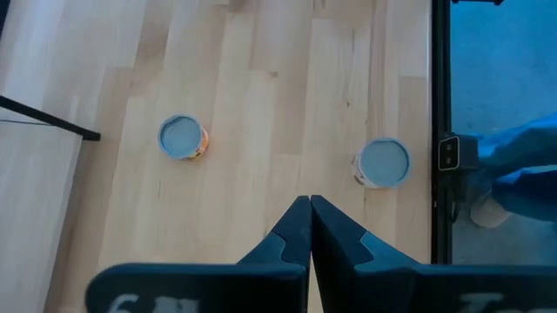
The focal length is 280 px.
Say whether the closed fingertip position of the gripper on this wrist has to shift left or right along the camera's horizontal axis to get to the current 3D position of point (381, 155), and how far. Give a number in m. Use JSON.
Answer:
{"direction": "right", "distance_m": 0.119}

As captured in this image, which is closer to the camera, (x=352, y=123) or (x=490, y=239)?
(x=352, y=123)

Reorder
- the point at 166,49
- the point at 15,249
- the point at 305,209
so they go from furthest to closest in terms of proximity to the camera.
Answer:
the point at 166,49, the point at 15,249, the point at 305,209

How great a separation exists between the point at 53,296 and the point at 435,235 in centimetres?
55.1

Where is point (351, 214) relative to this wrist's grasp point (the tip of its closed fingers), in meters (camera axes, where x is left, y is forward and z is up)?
(-0.090, 0.294, -0.060)

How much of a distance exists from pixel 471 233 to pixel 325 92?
108.8 centimetres

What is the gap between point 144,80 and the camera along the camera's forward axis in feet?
1.478

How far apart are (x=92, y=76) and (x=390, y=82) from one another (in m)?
0.477

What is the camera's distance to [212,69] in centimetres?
44.9

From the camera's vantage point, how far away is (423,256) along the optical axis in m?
0.391

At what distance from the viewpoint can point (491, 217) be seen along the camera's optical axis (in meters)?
1.098

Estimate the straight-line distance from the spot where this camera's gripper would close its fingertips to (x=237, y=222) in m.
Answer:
0.316

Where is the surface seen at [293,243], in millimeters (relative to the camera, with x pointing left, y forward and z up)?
(-3, 67, -20)

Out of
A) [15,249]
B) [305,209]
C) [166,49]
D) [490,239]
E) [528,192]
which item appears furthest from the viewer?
[490,239]

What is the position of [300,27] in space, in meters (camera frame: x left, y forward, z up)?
(-0.032, 0.455, 0.214)

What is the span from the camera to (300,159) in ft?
1.375

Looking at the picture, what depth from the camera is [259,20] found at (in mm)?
459

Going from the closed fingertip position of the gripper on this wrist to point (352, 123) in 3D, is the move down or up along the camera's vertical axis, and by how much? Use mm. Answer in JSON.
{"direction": "up", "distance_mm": 74}

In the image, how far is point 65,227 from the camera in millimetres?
417

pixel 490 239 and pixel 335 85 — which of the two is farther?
pixel 490 239

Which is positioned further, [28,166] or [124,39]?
[124,39]

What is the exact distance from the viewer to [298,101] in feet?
1.424

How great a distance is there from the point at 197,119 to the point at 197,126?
36mm

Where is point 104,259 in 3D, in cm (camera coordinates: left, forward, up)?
(25.6, 40.7, -14.6)

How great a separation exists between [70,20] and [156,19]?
0.490 ft

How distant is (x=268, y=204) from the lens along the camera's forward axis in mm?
410

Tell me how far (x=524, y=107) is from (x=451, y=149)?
1.212m
